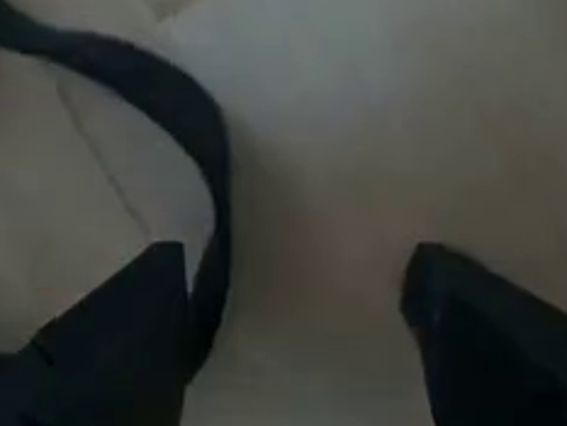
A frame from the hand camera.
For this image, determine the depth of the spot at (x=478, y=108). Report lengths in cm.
10.8 centimeters

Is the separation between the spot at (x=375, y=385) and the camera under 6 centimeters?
no

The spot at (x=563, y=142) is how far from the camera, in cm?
10.6 centimeters

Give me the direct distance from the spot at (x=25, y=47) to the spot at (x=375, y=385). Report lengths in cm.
7.4 centimeters

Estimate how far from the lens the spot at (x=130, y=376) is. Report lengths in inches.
2.8 inches

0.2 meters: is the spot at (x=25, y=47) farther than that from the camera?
no

